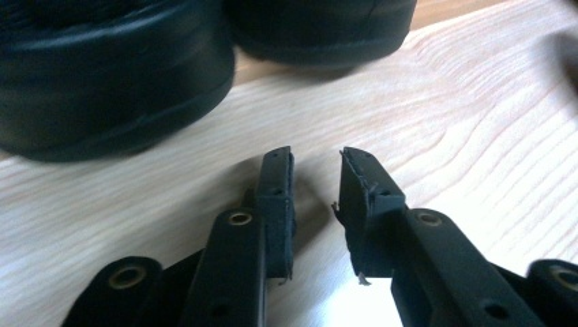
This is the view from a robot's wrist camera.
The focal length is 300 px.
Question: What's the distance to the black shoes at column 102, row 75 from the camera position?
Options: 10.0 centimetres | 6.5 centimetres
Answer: 6.5 centimetres

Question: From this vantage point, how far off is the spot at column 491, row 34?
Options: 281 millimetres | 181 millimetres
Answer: 181 millimetres

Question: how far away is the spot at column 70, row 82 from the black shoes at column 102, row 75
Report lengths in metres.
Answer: 0.006 metres.

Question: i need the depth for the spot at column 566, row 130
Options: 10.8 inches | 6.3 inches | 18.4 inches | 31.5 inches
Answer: 6.3 inches

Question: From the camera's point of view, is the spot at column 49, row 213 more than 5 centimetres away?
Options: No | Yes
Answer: Yes

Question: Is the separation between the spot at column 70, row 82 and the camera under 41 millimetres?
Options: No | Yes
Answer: No

